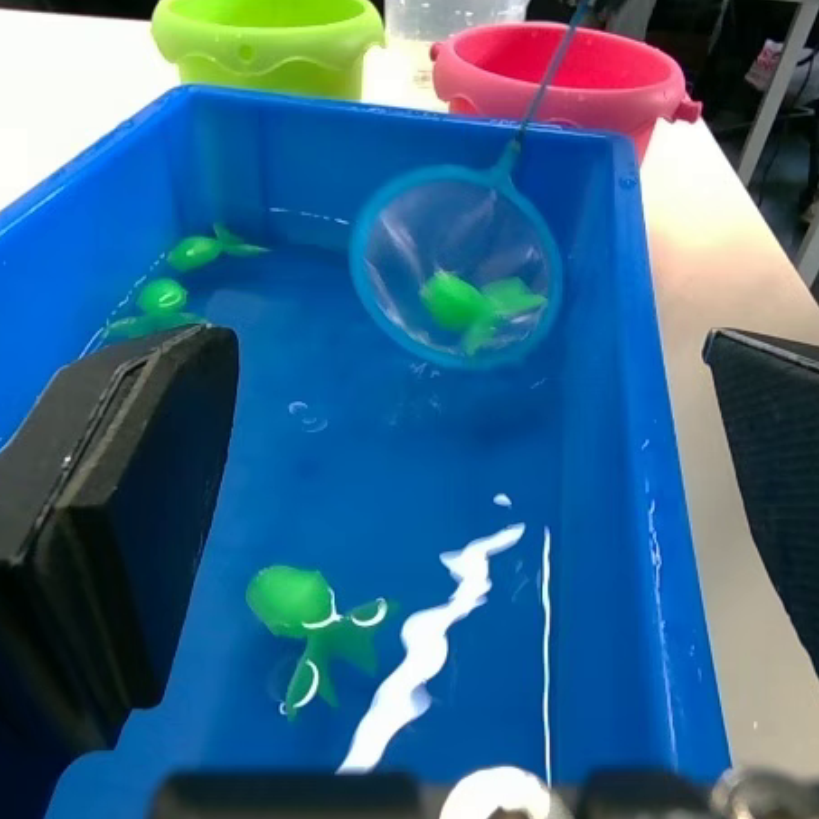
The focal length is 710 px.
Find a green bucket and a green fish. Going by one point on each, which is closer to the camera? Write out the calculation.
Green bucket: at (284, 49), depth ≈ 32.2 cm
Green fish: at (293, 601), depth ≈ 16.7 cm
Comparison: 16.7 < 32.2
Closer to the camera: green fish
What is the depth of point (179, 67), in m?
0.340
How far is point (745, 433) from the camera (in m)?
0.091
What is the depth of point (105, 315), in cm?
25.9
